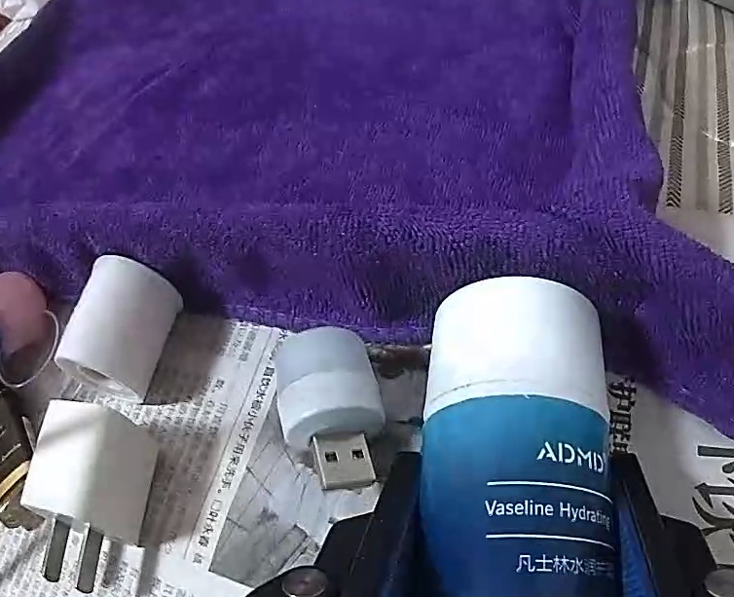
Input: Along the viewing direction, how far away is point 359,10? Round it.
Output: About 25 cm
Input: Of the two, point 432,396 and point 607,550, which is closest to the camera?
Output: Point 607,550
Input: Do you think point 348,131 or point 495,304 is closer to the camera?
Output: Point 495,304
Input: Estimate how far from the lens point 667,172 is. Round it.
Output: About 16 cm
